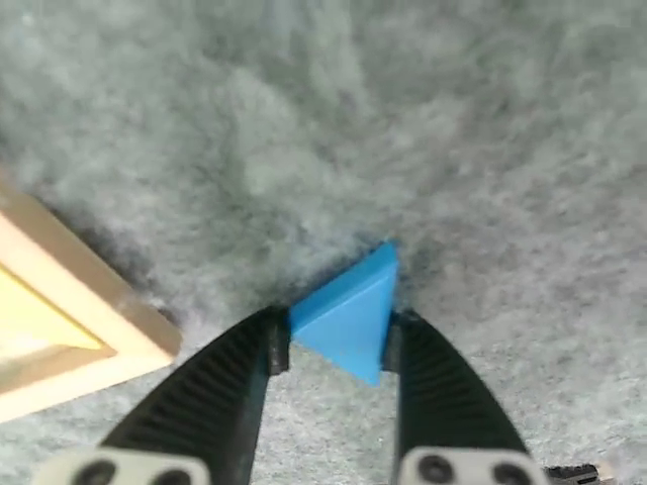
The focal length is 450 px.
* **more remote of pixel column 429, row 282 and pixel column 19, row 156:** Pixel column 429, row 282
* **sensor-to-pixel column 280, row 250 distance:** 10.3 cm
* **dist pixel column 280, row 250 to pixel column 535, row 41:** 6.3 cm
